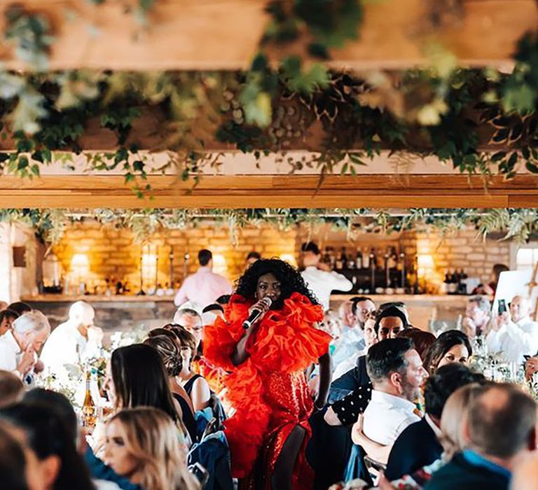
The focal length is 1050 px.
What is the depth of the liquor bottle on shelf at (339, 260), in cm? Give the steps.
Endpoints: (339, 251), (338, 271)
Real span ≈ 27.8 cm
Span in the image = sqrt((339 - 338)^2 + (271 - 251)^2) = 20 px
Depth = focal length * real span / span in the image = 1050 * 27.8 / 20 = 1459.5 cm
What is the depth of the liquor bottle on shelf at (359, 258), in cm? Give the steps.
Endpoints: (359, 250), (358, 269)
Real span ≈ 26.0 cm
Span in the image = sqrt((359 - 358)^2 + (269 - 250)^2) = 19 px
Depth = focal length * real span / span in the image = 1050 * 26.0 / 19 = 1436.8 cm
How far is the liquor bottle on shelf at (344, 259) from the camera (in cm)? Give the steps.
Endpoints: (343, 247), (344, 269)
Real span ≈ 32.2 cm
Span in the image = sqrt((344 - 343)^2 + (269 - 247)^2) = 22 px
Depth = focal length * real span / span in the image = 1050 * 32.2 / 22 = 1536.8 cm
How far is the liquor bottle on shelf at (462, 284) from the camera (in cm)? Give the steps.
Endpoints: (462, 269), (461, 294)
Real span ≈ 35.0 cm
Span in the image = sqrt((462 - 461)^2 + (294 - 269)^2) = 25 px
Depth = focal length * real span / span in the image = 1050 * 35.0 / 25 = 1470.0 cm
